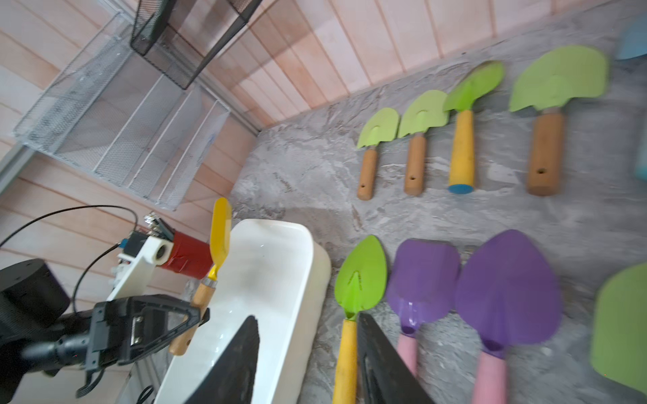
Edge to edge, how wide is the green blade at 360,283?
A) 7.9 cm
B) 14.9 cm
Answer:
A
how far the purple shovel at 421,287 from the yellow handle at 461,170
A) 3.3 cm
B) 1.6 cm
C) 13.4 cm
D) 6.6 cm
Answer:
C
